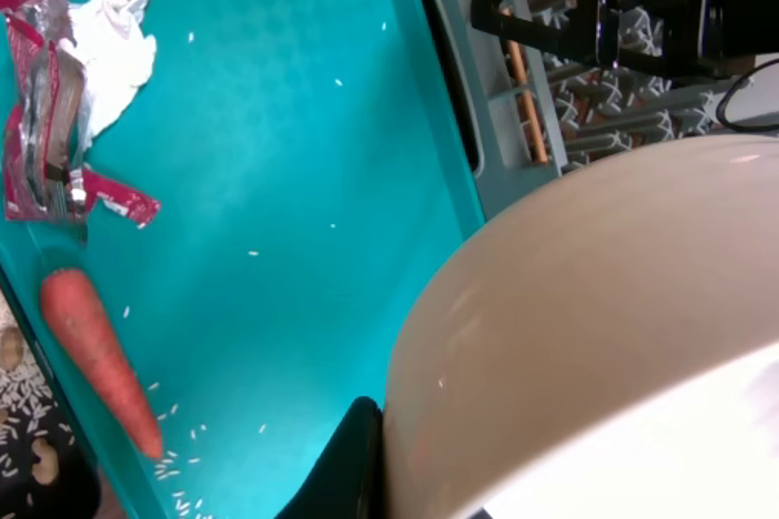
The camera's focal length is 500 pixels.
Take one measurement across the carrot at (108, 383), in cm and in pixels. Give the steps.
Actual span ≈ 12.0 cm
Endpoints: (54, 273), (143, 452)
Apparent span = √((143 − 54)² + (452 − 273)²) = 200 px
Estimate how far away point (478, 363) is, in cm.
6.6
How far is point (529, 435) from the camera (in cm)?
5.5
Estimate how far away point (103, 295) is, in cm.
30.1
